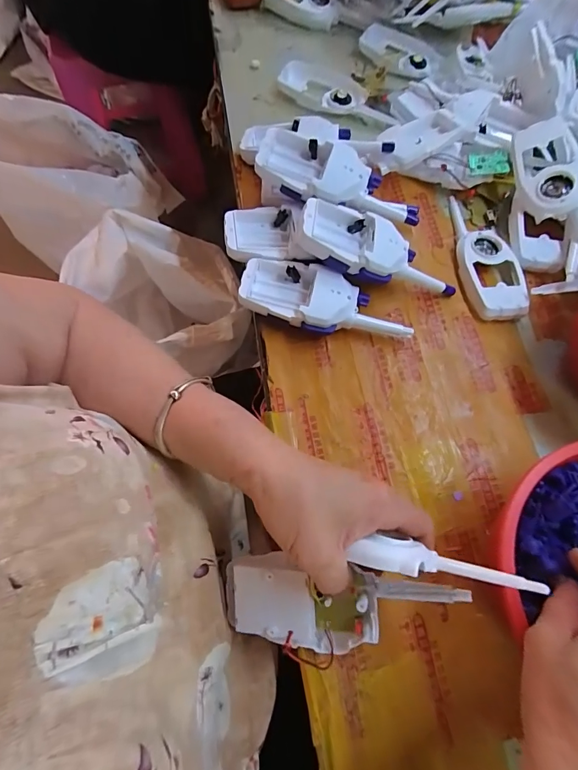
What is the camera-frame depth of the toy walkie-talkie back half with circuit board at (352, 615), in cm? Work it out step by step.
Edges: (237, 558), (465, 603)
Actual size across the line of sight ≈ 16.1 cm
Size in the image = sqrt((465 - 237)^2 + (603 - 558)^2) = 232 px
Focal length ≈ 390 px
Distance from the camera = focal length * actual size / size in the image = 390 * 16.1 / 232 = 27.1 cm
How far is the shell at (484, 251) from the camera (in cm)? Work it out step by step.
Edges: (452, 196), (494, 320)
Actual size across the line of sight ≈ 13.9 cm
Size in the image = sqrt((494 - 452)^2 + (320 - 196)^2) = 131 px
Distance from the camera = focal length * actual size / size in the image = 390 * 13.9 / 131 = 41.4 cm
